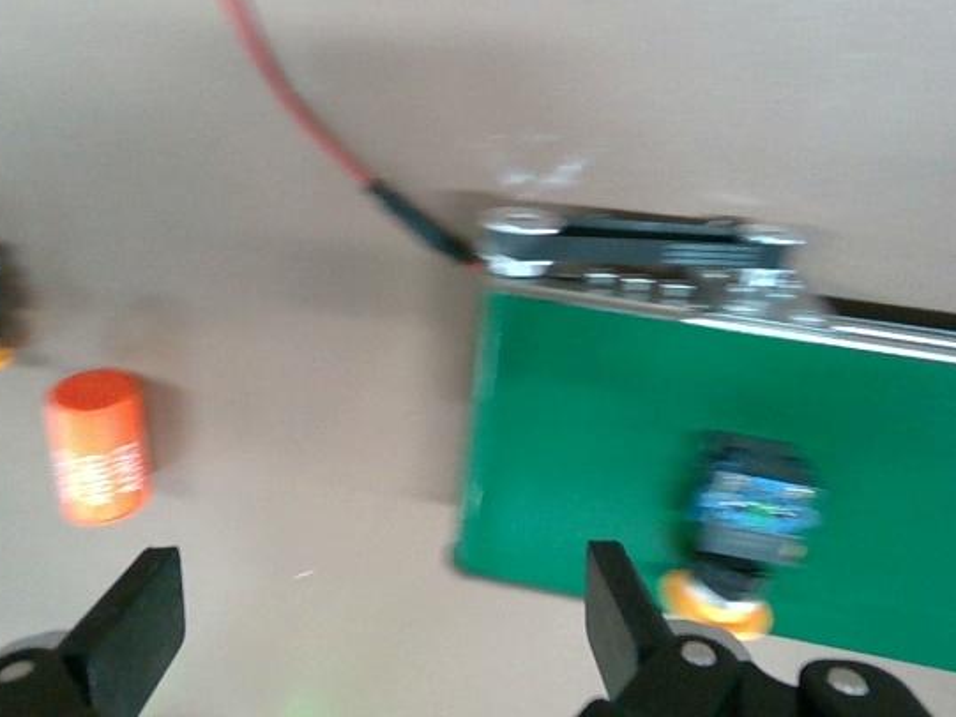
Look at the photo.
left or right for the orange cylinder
Left
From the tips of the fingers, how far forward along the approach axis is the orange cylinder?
209 millimeters
